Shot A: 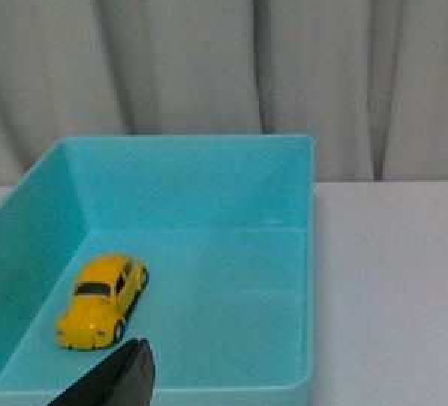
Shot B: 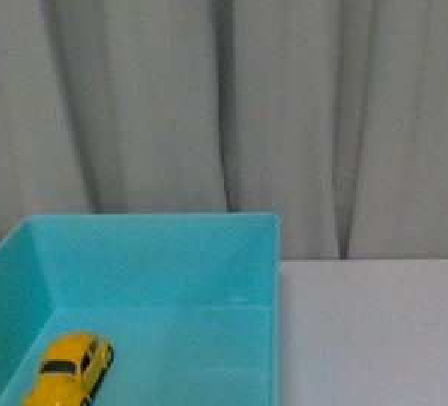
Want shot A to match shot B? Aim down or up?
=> Up.
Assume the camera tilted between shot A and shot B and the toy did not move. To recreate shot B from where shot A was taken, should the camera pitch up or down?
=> Up.
